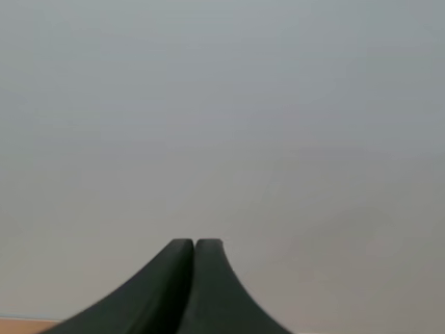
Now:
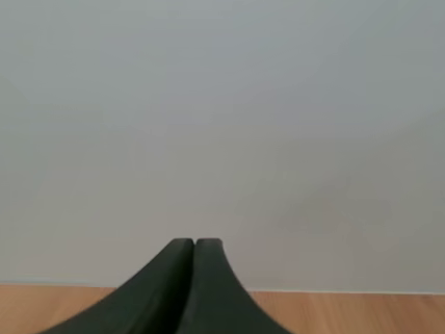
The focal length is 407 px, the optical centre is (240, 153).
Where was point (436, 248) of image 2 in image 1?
[425, 294]
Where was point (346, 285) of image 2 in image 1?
[336, 328]
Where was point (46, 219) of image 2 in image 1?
[38, 254]
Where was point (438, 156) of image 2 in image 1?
[429, 206]
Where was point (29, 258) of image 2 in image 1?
[19, 292]
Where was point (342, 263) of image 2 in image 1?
[332, 307]
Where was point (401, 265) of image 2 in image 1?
[391, 310]
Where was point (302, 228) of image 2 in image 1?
[293, 271]
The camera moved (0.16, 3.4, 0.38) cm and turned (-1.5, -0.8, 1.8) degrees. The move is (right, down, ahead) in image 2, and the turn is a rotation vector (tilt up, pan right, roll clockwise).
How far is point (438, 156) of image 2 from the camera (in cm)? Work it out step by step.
Match in image 1: (429, 206)
Lens distortion: small
With the camera's turn undone = (429, 206) rotated by (1.5, 0.8, -1.8) degrees = (437, 189)
Disparity in y = 189 - 156 = 33 px
Pixels from centre = 189 - 153 = 36 px
Depth = (focal length * move down - pixels from centre * move ahead) / disparity = (407 * 3.4 - 36 * 0.38) / 33 = (1383.8 - 13.68) / 33 = 1370.12 / 33 = 41.5 cm
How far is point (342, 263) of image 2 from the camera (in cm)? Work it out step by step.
Match in image 1: (332, 307)
Lens distortion: small
With the camera's turn undone = (332, 307) rotated by (1.5, 0.8, -1.8) degrees = (342, 292)
Disparity in y = 292 - 263 = 29 px
Pixels from centre = 292 - 153 = 139 px
Depth = (focal length * move down - pixels from centre * move ahead) / disparity = (407 * 3.4 - 139 * 0.38) / 29 = (1383.8 - 52.82) / 29 = 1330.98 / 29 = 45.9 cm
